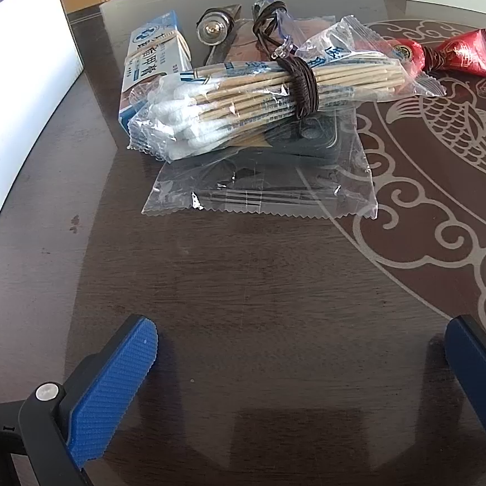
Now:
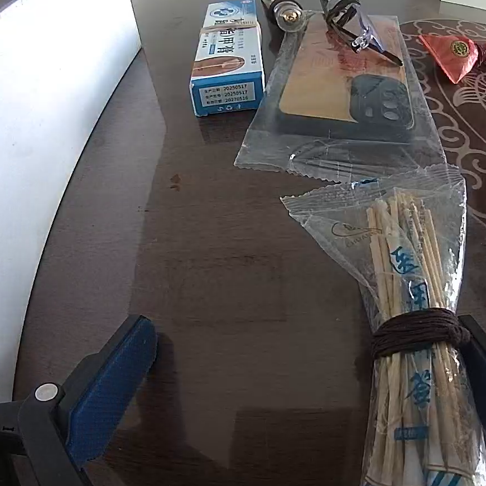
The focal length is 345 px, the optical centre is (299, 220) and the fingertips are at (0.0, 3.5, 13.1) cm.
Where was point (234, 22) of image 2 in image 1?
[155, 40]
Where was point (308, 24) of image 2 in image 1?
[236, 35]
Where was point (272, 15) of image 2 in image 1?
[201, 30]
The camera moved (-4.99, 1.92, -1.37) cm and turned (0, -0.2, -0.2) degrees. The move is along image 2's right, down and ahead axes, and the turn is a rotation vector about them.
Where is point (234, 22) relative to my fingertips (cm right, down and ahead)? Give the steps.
Match in image 1: (155, 40)
Lens distortion: too large to triangulate
Depth ~ 21.8 cm
Right of the camera ~ -4.8 cm
Down from the camera ~ -14.5 cm
Offset = (right, down, depth) - fingertips = (-4.8, -14.5, 21.8) - (0.0, 3.5, 13.1) = (-4.8, -18.0, 8.7) cm
Is that point where the fingertips would close? no
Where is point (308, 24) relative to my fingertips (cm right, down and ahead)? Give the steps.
Match in image 1: (236, 35)
Lens distortion: too large to triangulate
Depth ~ 25.7 cm
Right of the camera ~ 0.8 cm
Down from the camera ~ -16.6 cm
Offset = (right, down, depth) - fingertips = (0.8, -16.6, 25.7) - (0.0, 3.5, 13.1) = (0.8, -20.1, 12.6) cm
Is that point where the fingertips would close? no
